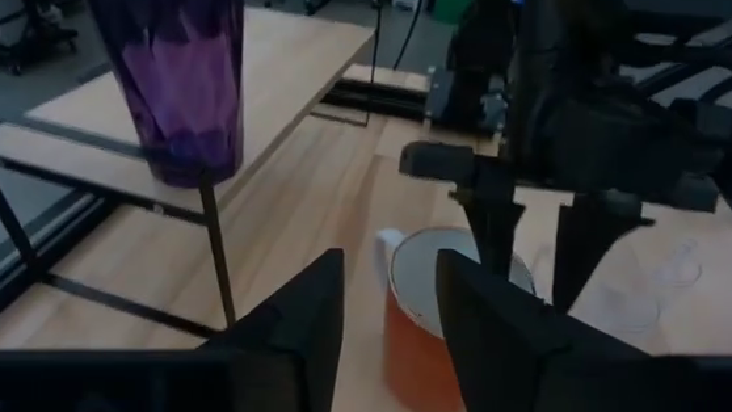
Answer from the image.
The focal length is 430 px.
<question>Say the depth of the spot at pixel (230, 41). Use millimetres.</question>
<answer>Roughly 232 millimetres from the viewpoint.</answer>
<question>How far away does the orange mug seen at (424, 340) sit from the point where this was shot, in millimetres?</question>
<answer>The camera is 254 millimetres from the orange mug seen at (424, 340).</answer>
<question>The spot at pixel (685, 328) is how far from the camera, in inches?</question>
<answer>It's roughly 16.1 inches from the lens.</answer>
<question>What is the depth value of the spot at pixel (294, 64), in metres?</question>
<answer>About 0.451 metres from the camera.</answer>
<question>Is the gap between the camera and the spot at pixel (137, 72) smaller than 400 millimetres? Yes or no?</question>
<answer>Yes</answer>
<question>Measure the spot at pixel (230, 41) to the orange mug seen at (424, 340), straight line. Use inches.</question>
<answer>Looks like 8.0 inches.</answer>
